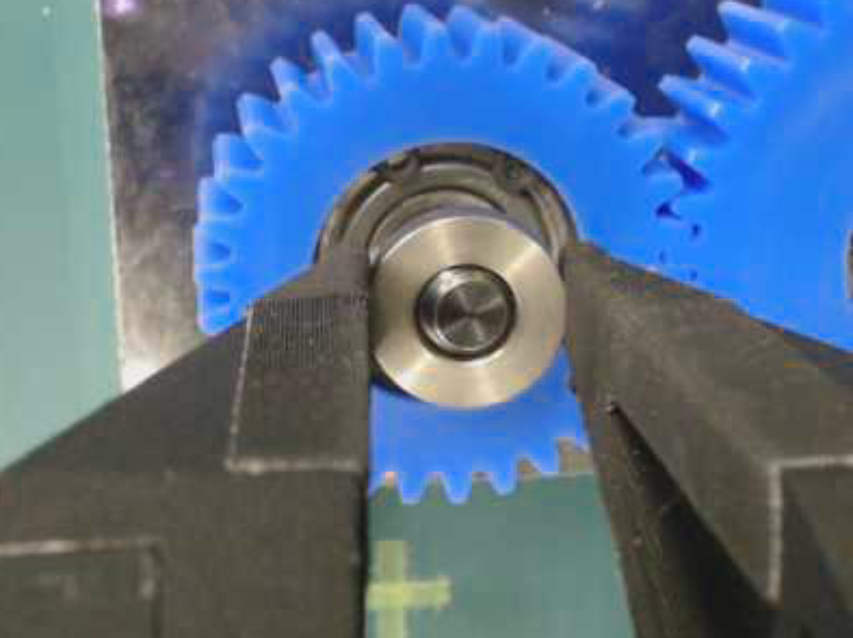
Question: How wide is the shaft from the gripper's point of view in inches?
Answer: Roughly 0.5 inches.

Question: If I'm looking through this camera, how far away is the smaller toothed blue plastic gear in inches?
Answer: Roughly 7.0 inches.

